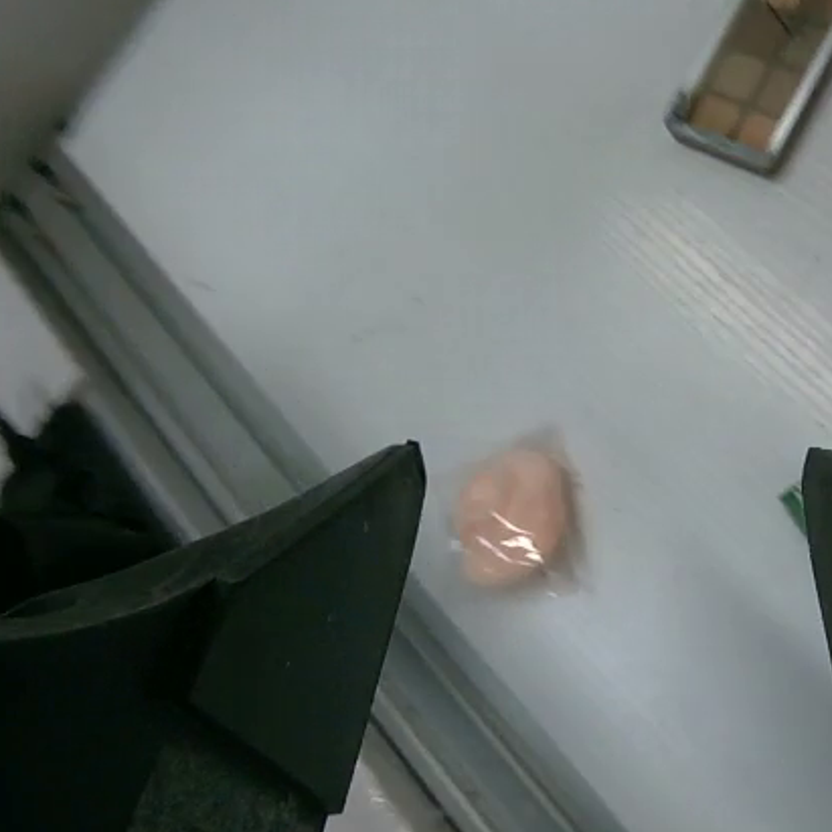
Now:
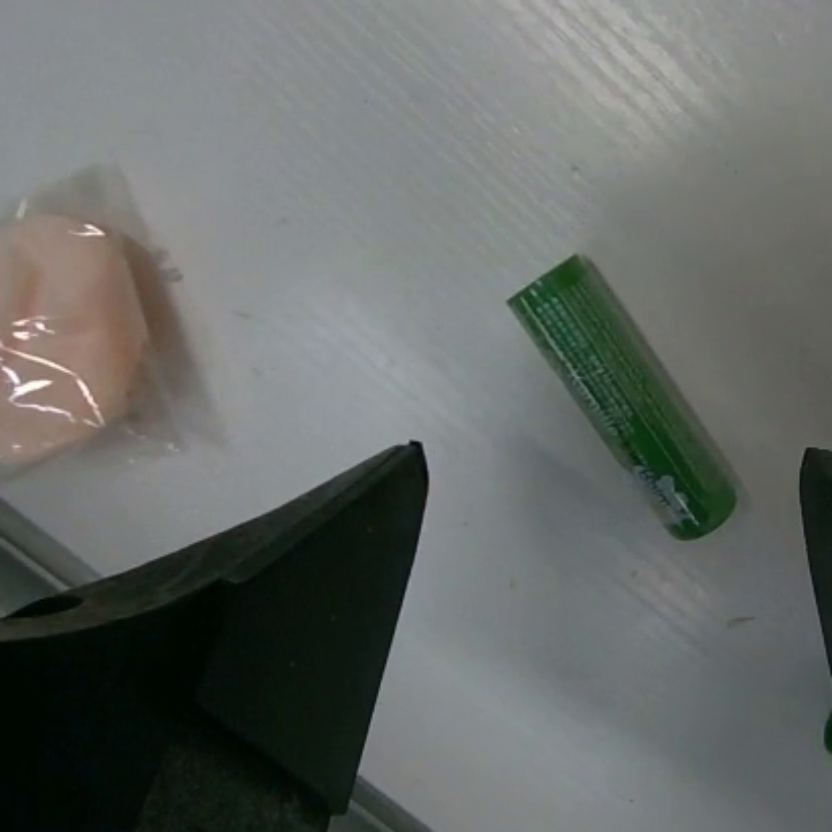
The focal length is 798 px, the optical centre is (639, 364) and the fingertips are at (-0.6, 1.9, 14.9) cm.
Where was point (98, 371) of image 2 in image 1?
[542, 534]
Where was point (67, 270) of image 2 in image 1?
[531, 476]
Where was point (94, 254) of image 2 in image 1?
[545, 468]
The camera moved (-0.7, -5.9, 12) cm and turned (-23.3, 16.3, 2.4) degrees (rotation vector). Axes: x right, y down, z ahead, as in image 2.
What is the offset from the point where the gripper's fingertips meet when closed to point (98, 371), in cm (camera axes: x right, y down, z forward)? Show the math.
In image 1: (542, 534)
Lens distortion: small
Without the rotation = (542, 534) rotated by (23.3, -16.3, -2.4) degrees = (295, 213)
Shift in x = 295 - 98 = 197 px
Pixels from centre = 295 - 639 = -344 px
Depth = (focal length * move right - pixels from centre * move ahead) / shift = (798 * (-0.7) - (-344) * 12) / 197 = (-558.6 - (-4128)) / 197 = 3569.4 / 197 = 18.1 cm
Right of the camera ≈ -12.5 cm
Down from the camera ≈ 0.2 cm
From the fingertips = (right, down, depth) - fingertips = (-12.5, 0.2, 18.1) - (-0.6, 1.9, 14.9) = (-11.9, -1.7, 3.2) cm
Between the fingers? no
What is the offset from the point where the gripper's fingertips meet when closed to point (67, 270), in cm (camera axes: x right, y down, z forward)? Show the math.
In image 1: (531, 476)
Lens distortion: small
Without the rotation = (531, 476) rotated by (23.3, -16.3, -2.4) degrees = (272, 149)
Shift in x = 272 - 67 = 205 px
Pixels from centre = 272 - 639 = -367 px
Depth = (focal length * move right - pixels from centre * move ahead) / shift = (798 * (-0.7) - (-367) * 12) / 205 = (-558.6 - (-4404)) / 205 = 3845.4 / 205 = 18.8 cm
Right of the camera ≈ -13.7 cm
Down from the camera ≈ -2.3 cm
From the fingertips = (right, down, depth) - fingertips = (-13.7, -2.3, 18.8) - (-0.6, 1.9, 14.9) = (-13.1, -4.2, 3.9) cm
Between the fingers? no
